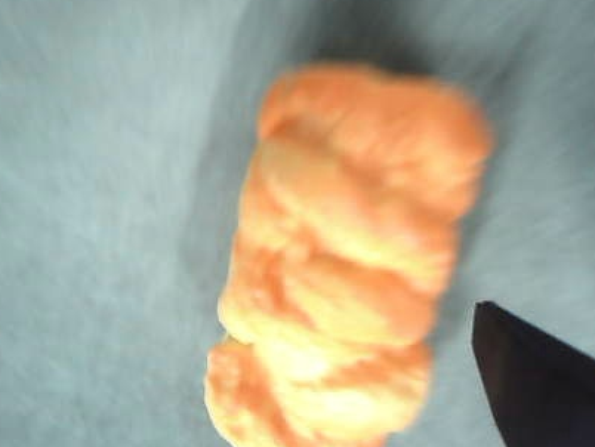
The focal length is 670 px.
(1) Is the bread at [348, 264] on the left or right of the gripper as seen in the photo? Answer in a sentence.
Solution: For alignment with the bread at [348, 264], the direction of travel is right.
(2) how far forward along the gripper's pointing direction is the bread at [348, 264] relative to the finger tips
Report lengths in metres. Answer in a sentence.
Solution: Measured along the approach axis, the fingertips are short of the bread at [348, 264] by 0.032 metres.
